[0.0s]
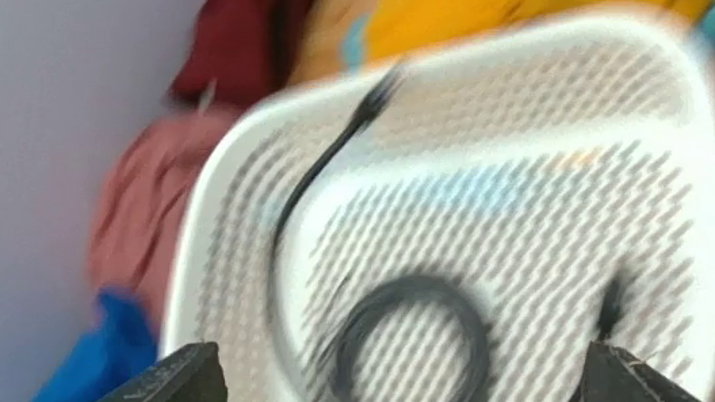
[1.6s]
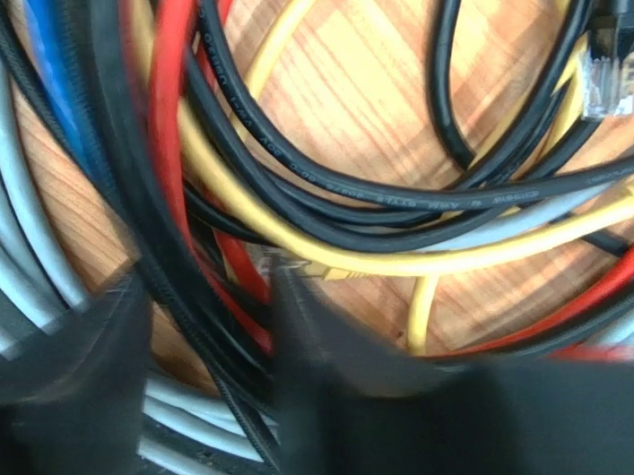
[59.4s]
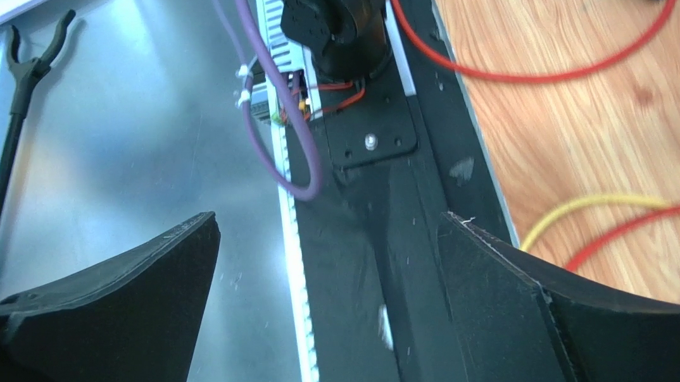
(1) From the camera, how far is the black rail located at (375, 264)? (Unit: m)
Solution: 0.304
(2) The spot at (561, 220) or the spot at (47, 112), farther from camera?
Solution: spot at (47, 112)
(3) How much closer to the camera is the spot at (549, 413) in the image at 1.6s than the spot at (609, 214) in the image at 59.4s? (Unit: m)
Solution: 0.245
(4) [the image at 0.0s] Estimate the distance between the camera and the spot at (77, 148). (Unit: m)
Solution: 0.807
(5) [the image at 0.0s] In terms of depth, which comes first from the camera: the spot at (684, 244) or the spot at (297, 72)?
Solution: spot at (684, 244)
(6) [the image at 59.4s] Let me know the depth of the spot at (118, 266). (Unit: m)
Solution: 0.094
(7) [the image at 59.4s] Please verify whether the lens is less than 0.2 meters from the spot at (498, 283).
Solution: Yes
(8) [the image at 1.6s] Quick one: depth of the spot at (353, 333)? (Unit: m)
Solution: 0.097
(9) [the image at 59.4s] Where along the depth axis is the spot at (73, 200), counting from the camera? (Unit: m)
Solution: 0.388
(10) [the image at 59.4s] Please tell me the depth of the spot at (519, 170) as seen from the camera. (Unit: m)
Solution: 0.304
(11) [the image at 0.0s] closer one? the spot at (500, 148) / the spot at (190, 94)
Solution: spot at (500, 148)
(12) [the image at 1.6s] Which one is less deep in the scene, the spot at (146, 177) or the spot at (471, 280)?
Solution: spot at (146, 177)
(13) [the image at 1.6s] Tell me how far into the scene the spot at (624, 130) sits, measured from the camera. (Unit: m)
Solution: 0.211
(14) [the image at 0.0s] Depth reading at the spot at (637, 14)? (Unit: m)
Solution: 0.527
